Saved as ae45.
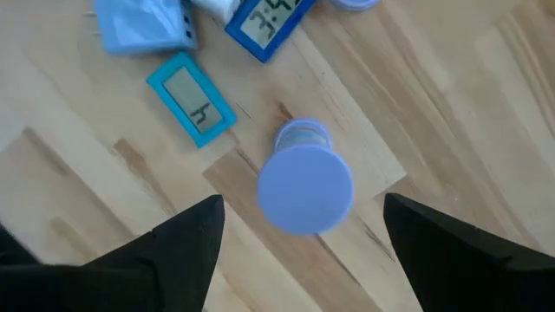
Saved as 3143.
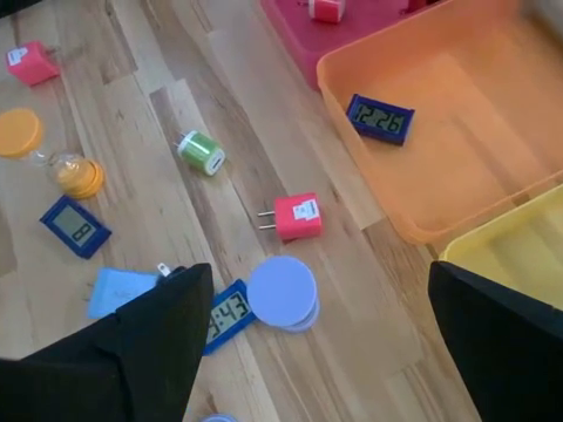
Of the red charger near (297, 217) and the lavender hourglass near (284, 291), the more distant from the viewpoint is the red charger.
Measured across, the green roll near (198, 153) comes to 0.043 metres.
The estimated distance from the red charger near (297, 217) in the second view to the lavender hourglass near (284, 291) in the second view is 0.097 metres.
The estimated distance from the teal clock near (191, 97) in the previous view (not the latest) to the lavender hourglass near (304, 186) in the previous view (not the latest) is 0.125 metres.
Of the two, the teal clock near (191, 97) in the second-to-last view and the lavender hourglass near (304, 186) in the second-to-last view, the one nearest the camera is the lavender hourglass.
